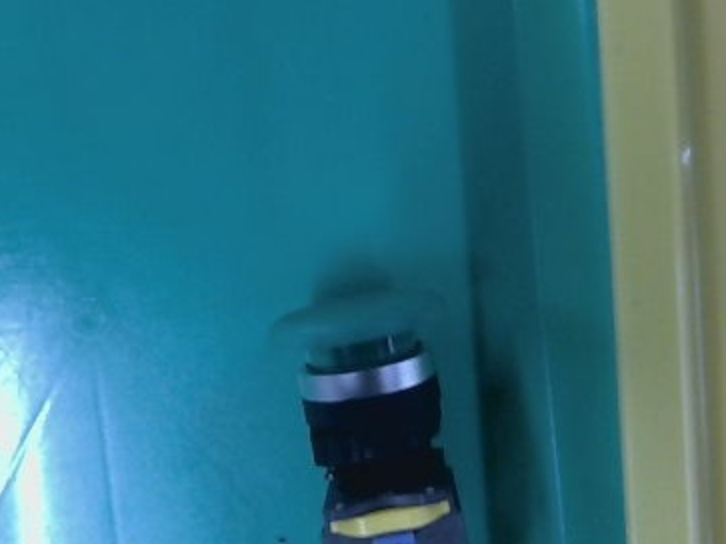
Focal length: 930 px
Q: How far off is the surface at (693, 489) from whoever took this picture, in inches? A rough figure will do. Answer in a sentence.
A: The z-distance from the camera to the surface at (693, 489) is 8 inches.
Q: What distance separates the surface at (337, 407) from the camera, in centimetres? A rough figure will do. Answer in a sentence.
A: The surface at (337, 407) appears at a camera distance of 20 centimetres.
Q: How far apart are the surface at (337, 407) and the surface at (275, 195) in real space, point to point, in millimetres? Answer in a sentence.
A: The vector from the surface at (337, 407) to the surface at (275, 195) has a length of 57 millimetres.
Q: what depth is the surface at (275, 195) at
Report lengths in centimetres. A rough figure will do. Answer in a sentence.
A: The surface at (275, 195) appears at a camera distance of 22 centimetres.
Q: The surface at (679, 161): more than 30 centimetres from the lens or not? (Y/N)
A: N.
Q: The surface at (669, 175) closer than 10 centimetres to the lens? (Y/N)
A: N.
